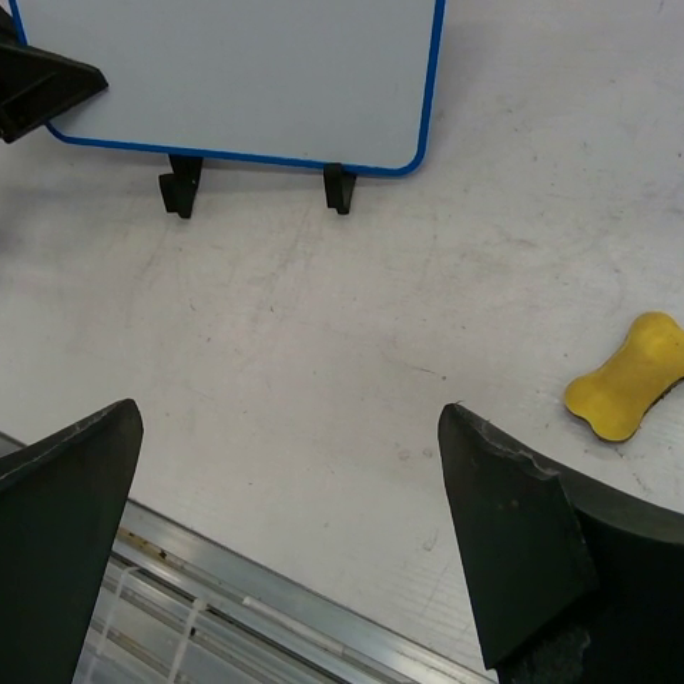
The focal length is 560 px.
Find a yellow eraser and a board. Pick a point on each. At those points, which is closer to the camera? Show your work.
Yellow eraser: pixel (659, 355), depth ≈ 29.5 cm
Board: pixel (309, 84), depth ≈ 38.4 cm
Depths: 29.5 < 38.4
Answer: yellow eraser
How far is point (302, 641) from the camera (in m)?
0.353
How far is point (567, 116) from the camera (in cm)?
36.9
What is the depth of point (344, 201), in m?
0.402
